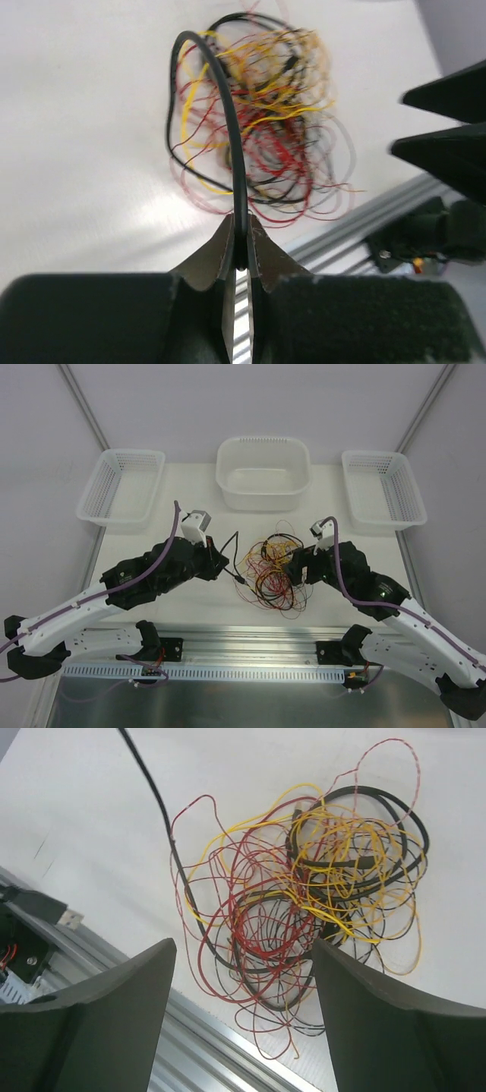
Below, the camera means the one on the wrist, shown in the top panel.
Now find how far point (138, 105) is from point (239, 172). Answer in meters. 0.298 meters
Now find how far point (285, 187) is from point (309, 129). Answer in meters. 0.102 meters
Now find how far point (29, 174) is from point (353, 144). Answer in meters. 0.454 meters
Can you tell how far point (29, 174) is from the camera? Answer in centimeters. 31.4 centimeters
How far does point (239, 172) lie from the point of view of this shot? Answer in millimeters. 116 millimeters
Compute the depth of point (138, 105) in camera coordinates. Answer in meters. 0.367 meters
